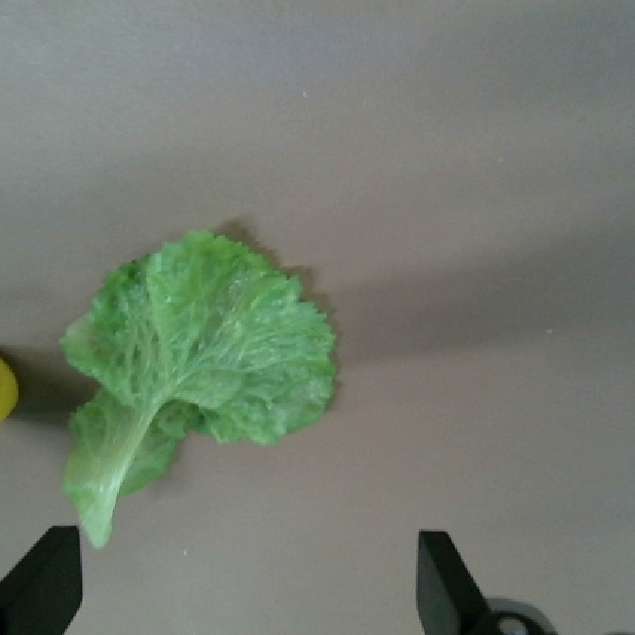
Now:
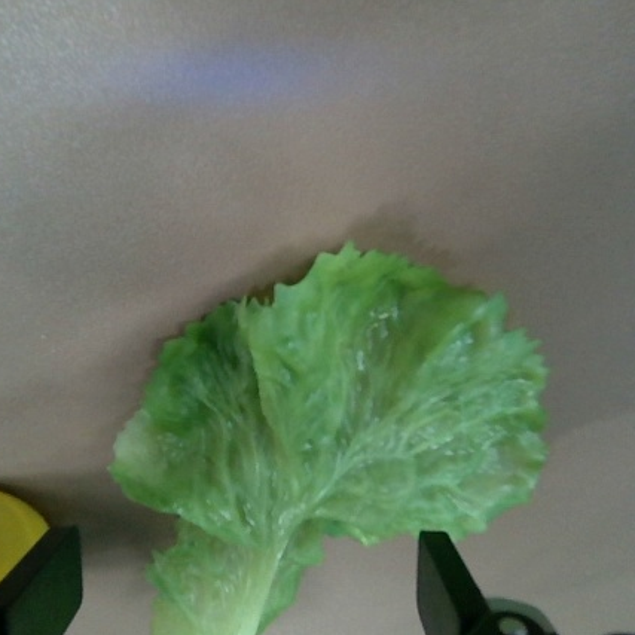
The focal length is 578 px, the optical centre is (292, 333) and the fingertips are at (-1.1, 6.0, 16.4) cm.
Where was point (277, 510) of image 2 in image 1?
[154, 388]
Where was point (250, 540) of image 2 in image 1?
[134, 403]
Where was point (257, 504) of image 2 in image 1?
[143, 382]
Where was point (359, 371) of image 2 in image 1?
[216, 310]
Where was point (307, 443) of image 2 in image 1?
[173, 343]
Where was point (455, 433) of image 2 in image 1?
[271, 364]
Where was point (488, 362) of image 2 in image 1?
[290, 321]
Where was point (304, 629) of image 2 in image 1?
[175, 508]
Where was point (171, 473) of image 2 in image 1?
[97, 355]
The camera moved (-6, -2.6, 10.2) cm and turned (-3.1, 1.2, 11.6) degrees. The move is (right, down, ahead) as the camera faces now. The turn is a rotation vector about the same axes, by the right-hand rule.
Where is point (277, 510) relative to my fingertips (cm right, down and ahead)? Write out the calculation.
In image 1: (154, 388)
Lens distortion: small
Corrected for the turn = (154, 388) rotated by (3.1, -1.2, -11.6) degrees = (153, 385)
Parallax in y = 385 - 510 = -125 px
Pixels from centre = 385 - 333 = 52 px
Depth = (focal length × move down - pixels from centre × move ahead) / parallax = (578 × (-2.6) - 52 × 10.2) / (-125) = (-1502.8 - 530.4) / (-125) = -2033.2 / (-125) = 16.3 cm
Right of the camera = (x - centre x) × depth / focal length = (277 - 292) × 16.3 / 578 = -0.4 cm
Down from the camera = (y - centre y) × depth / focal length = (510 - 333) × 16.3 / 578 = 5.0 cm
Offset = (right, down, depth) - fingertips = (-0.4, 5.0, 16.3) - (-1.1, 6.0, 16.4) = (0.7, -1.0, -0.1) cm
Between the fingers? yes
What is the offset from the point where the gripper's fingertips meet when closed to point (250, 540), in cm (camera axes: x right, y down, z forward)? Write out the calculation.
In image 1: (134, 403)
Lens distortion: small
Corrected for the turn = (134, 403) rotated by (3.1, -1.2, -11.6) degrees = (136, 403)
Parallax in y = 403 - 540 = -137 px
Pixels from centre = 403 - 333 = 70 px
Depth = (focal length × move down - pixels from centre × move ahead) / parallax = (578 × (-2.6) - 70 × 10.2) / (-137) = (-1502.8 - 714) / (-137) = -2216.8 / (-137) = 16.2 cm
Right of the camera = (x - centre x) × depth / focal length = (250 - 292) × 16.2 / 578 = -1.2 cm
Down from the camera = (y - centre y) × depth / focal length = (540 - 333) × 16.2 / 578 = 5.8 cm
Offset = (right, down, depth) - fingertips = (-1.2, 5.8, 16.2) - (-1.1, 6.0, 16.4) = (-0.1, -0.2, -0.2) cm
Between the fingers? yes
